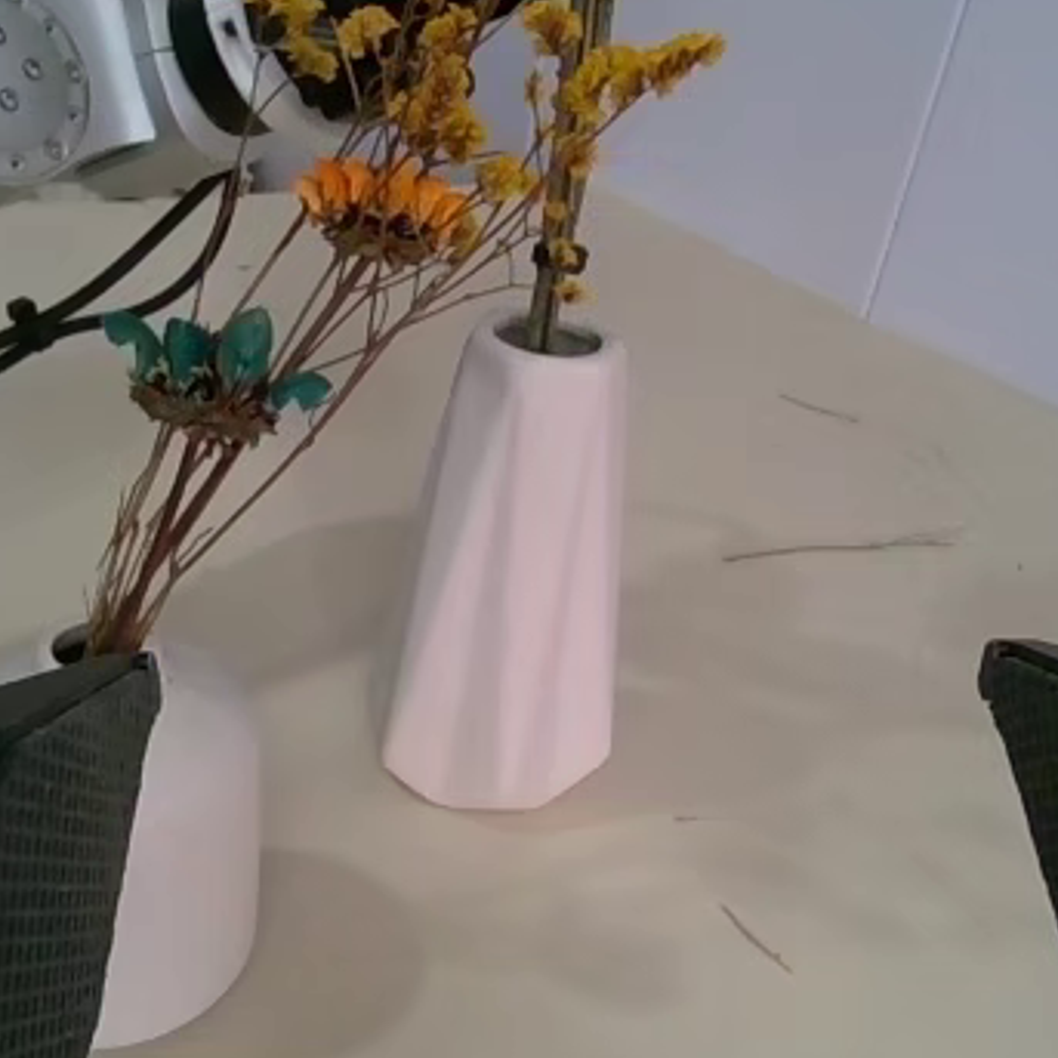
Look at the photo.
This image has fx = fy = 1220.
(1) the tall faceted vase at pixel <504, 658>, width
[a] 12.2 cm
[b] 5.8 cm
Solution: b
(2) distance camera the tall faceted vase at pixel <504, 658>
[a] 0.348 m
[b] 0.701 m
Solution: a
